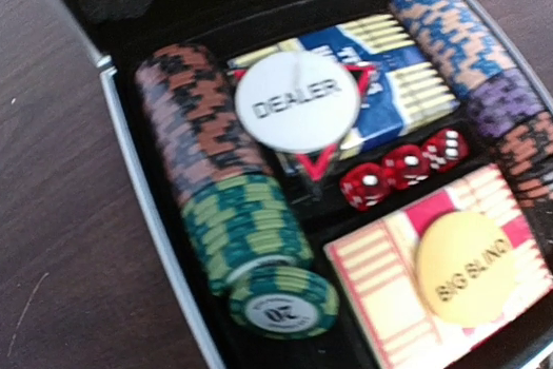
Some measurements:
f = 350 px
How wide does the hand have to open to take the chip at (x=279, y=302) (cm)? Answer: 3.8cm.
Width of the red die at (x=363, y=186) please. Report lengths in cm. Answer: 2.0cm.
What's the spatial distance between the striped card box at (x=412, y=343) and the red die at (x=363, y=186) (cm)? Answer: 6.6cm.
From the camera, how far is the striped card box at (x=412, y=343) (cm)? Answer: 12.6cm.
